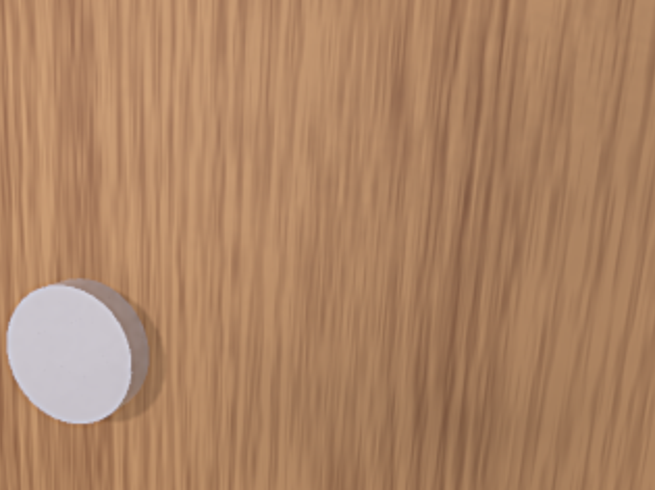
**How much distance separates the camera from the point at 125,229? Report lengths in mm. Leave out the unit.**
236

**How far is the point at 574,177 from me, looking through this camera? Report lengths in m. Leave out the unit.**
0.19

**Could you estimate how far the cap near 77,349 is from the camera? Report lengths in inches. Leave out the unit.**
9

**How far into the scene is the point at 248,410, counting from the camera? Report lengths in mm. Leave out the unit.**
234

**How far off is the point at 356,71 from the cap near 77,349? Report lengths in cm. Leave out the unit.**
13

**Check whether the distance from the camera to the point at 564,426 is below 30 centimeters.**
yes

